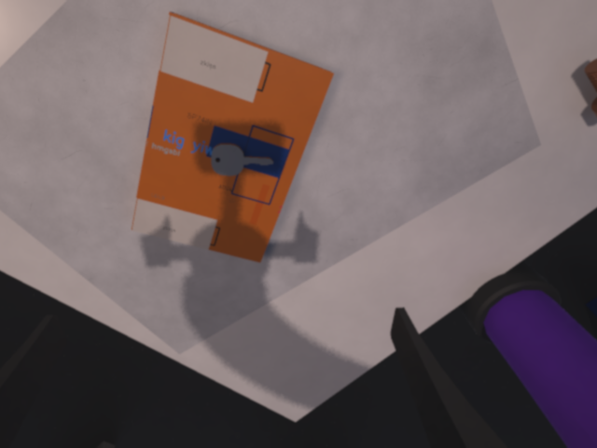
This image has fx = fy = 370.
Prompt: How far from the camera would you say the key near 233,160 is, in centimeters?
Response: about 29.1 centimeters

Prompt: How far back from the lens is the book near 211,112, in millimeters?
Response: about 275 millimeters

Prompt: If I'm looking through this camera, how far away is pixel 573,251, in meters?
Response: about 1.244 meters

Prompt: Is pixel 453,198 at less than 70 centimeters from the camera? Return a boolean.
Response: true

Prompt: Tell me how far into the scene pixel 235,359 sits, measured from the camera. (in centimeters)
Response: about 42.2 centimeters

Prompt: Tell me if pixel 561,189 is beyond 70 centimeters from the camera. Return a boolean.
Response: false

